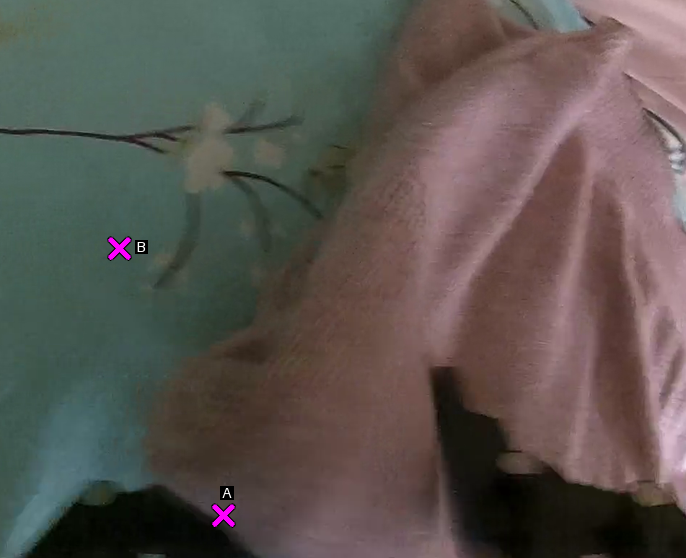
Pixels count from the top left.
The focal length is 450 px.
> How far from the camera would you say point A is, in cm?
~7 centimeters
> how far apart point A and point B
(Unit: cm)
~7 centimeters
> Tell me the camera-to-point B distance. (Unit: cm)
~10 centimeters
